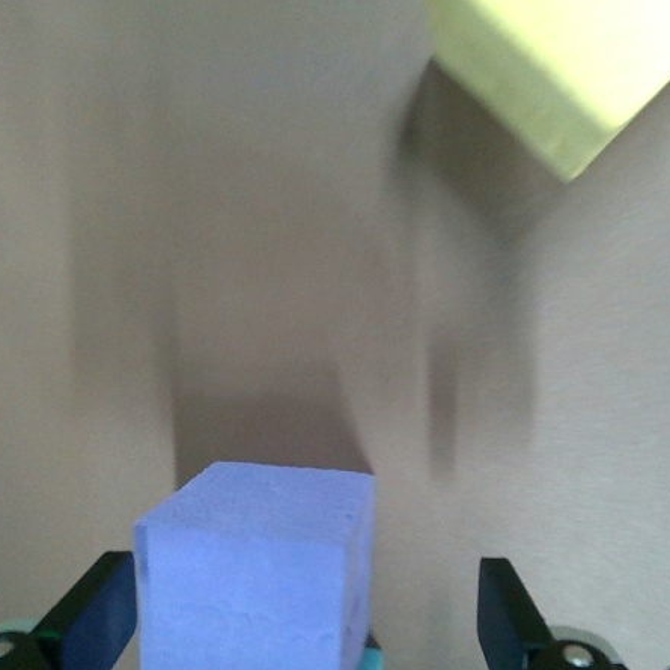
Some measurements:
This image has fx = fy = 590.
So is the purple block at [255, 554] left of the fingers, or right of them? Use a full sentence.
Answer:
With respect to the fingers, the purple block at [255, 554] is located on the left.
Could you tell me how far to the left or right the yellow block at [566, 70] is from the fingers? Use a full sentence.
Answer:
Seen from the wrist camera, the yellow block at [566, 70] is offset from the fingertips by 5.4 centimetres to the right.
